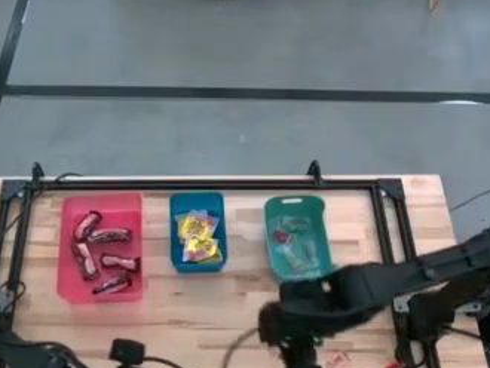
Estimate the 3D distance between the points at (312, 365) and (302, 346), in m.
0.035
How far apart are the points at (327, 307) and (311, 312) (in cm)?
2.3
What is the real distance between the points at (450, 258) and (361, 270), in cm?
11.9
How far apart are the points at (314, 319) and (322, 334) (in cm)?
6.9
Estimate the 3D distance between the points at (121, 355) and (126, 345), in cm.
2.2
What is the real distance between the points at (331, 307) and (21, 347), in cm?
43.9
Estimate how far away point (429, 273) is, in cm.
62.3
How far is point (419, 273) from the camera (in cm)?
62.5
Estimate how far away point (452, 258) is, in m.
0.626
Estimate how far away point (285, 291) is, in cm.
81.0
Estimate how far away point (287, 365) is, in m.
0.750
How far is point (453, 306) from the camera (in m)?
0.820
